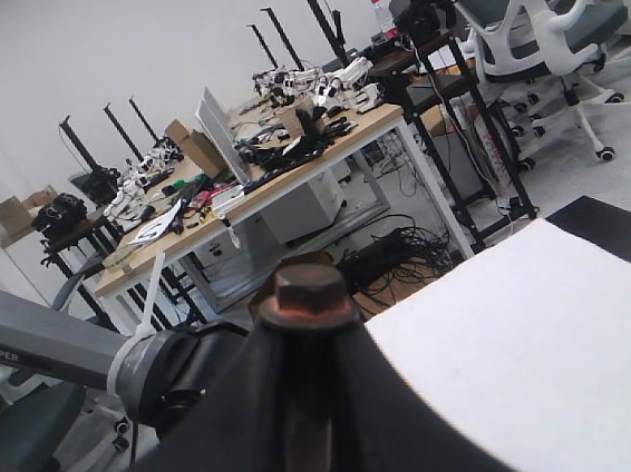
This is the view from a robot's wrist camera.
Relative to the camera, the point at (356, 247) sits at a depth of 2.95 metres.
From the lens, the point at (425, 74) is about 2.24 metres away.
Relative to the camera, the point at (303, 2) sits at a depth of 4.50 metres.
The distance from the camera to the bolt at (304, 295) is 0.10 metres.
Between the point at (223, 285) and the point at (452, 287), the one more in the foreground is the point at (452, 287).
The camera sees the point at (395, 97) at a depth of 2.00 metres.
